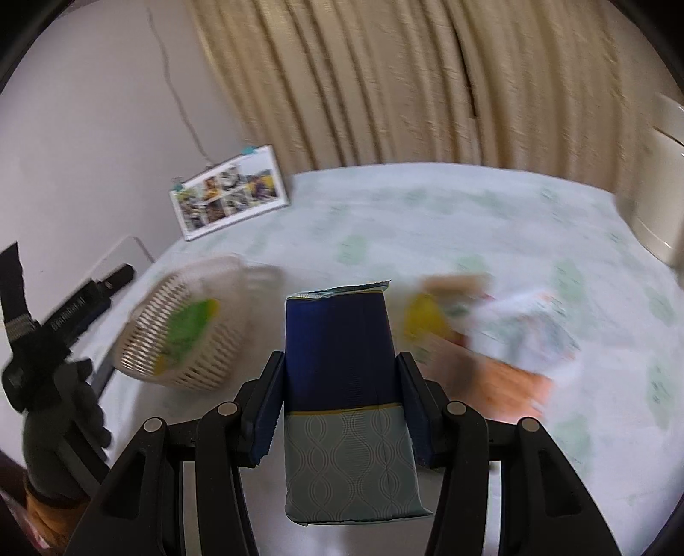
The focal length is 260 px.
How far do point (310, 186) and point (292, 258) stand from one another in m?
0.273

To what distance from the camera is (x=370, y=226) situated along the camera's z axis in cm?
37.6

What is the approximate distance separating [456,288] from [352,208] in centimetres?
26.5

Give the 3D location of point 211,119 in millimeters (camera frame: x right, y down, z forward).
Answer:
(-615, -821, 951)

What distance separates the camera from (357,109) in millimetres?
754

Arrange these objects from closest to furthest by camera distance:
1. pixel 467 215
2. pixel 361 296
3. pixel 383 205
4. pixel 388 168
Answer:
pixel 361 296 < pixel 467 215 < pixel 383 205 < pixel 388 168

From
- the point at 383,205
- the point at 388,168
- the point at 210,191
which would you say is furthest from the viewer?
the point at 210,191

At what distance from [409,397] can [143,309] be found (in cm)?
33.0

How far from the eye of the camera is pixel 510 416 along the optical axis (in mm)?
135

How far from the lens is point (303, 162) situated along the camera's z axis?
3.425 feet

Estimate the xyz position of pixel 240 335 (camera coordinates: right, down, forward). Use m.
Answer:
(-0.103, 0.046, 0.255)

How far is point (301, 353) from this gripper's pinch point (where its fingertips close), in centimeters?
2.6

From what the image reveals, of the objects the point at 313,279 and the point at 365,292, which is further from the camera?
the point at 313,279

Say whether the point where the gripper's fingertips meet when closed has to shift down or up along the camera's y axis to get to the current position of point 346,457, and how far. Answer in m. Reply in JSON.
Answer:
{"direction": "down", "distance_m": 0.024}

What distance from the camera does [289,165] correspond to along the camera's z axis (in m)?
1.115

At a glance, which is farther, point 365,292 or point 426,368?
point 426,368

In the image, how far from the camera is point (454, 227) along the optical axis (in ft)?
1.051

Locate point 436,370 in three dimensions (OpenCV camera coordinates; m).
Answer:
(0.070, 0.058, 0.174)

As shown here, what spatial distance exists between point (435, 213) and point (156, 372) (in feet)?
1.400

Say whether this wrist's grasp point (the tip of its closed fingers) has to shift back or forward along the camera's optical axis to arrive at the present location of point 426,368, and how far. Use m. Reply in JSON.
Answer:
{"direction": "forward", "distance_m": 0.051}

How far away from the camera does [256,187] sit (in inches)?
20.44

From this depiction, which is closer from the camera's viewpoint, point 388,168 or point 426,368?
point 426,368

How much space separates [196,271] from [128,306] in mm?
322

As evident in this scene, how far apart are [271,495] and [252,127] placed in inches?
53.29

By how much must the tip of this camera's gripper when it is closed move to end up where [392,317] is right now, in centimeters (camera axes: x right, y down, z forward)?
(4.9, -1.1, 11.5)

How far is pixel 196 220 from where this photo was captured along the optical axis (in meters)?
0.558

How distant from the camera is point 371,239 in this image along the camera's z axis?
1.151 feet
